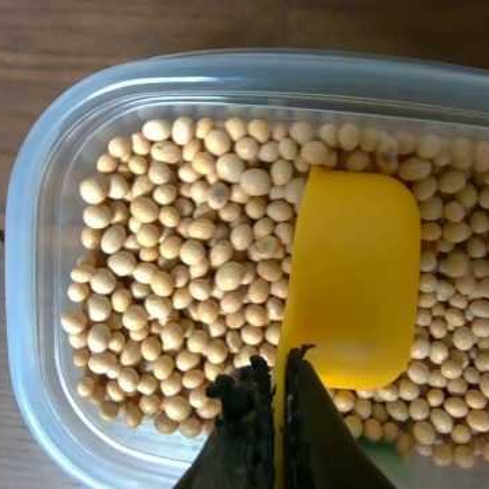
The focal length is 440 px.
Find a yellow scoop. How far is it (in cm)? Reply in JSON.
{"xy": [353, 287], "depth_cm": 11.0}
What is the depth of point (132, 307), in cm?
12.5
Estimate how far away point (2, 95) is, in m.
0.18
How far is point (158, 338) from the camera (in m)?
0.13
